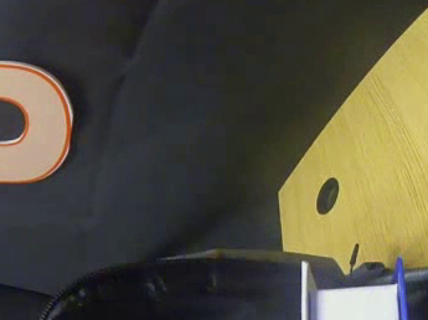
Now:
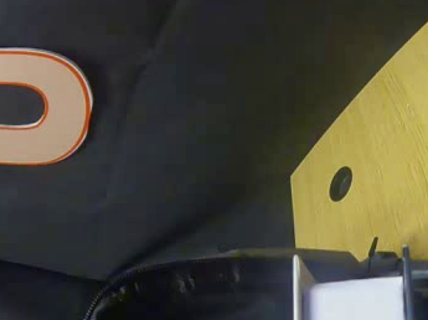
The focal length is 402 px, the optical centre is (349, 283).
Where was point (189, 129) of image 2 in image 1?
[171, 143]
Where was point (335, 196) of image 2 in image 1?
[322, 209]
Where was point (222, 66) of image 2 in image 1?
[202, 76]
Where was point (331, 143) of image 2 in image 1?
[318, 153]
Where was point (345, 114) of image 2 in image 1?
[330, 124]
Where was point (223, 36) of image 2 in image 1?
[202, 45]
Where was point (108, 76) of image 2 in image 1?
[87, 88]
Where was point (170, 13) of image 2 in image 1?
[147, 22]
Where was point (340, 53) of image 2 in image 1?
[322, 60]
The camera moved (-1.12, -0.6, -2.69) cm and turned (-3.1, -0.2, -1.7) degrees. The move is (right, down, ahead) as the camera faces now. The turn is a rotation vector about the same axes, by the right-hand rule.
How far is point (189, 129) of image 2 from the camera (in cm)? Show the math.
Same point in image 1: (171, 143)
Lens distortion: too large to triangulate
Depth ≈ 53.5 cm
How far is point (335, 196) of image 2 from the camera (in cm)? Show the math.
Same point in image 1: (322, 209)
Lens distortion: too large to triangulate
Depth ≈ 56.6 cm
